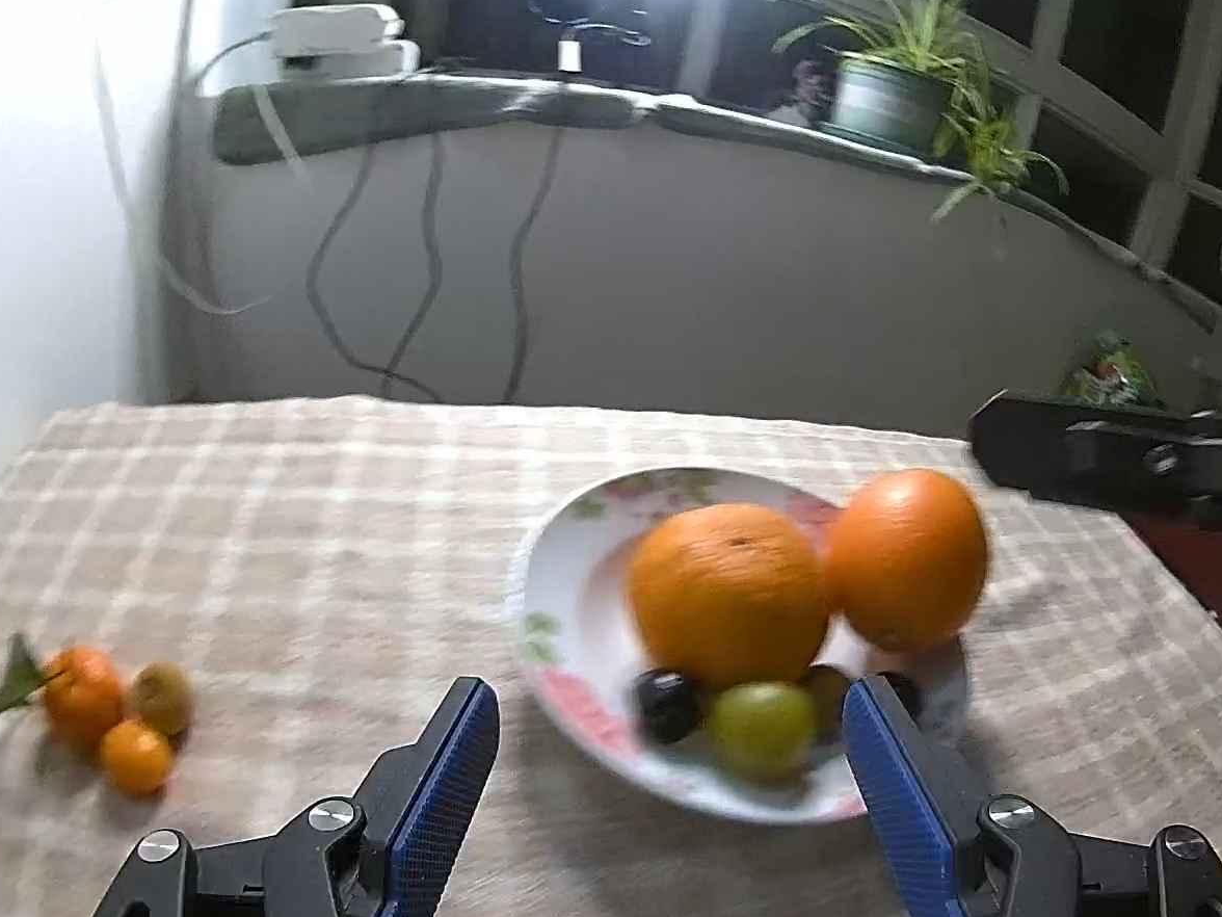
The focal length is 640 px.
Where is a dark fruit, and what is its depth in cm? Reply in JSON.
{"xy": [669, 700], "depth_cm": 19.4}
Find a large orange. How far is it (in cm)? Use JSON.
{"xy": [726, 592], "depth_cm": 20.0}
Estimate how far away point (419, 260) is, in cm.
54.0
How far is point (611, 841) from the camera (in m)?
0.183
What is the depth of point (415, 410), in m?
0.362
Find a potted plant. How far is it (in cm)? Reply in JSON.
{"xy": [911, 75], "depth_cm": 56.3}
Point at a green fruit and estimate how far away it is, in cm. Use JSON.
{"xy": [762, 728], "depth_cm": 18.2}
